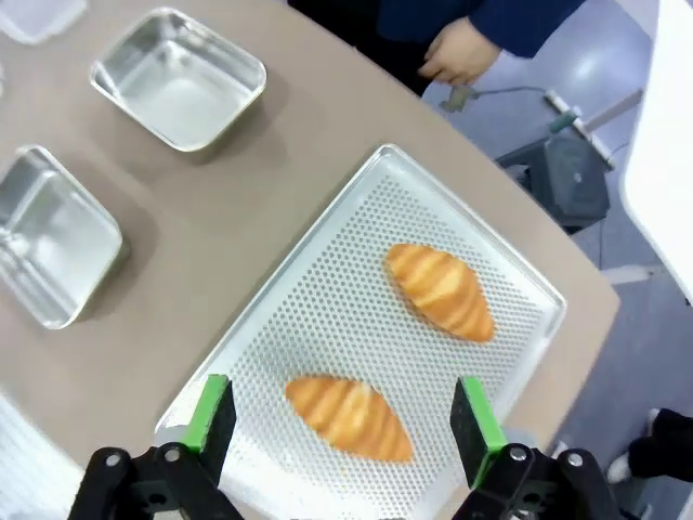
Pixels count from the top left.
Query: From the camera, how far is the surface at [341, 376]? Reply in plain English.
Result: The surface at [341, 376] sits 39.5 centimeters from the camera.
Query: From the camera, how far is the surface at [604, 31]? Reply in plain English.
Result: The surface at [604, 31] sits 181.5 centimeters from the camera.
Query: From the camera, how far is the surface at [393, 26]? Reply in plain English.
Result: The surface at [393, 26] sits 51.2 centimeters from the camera.
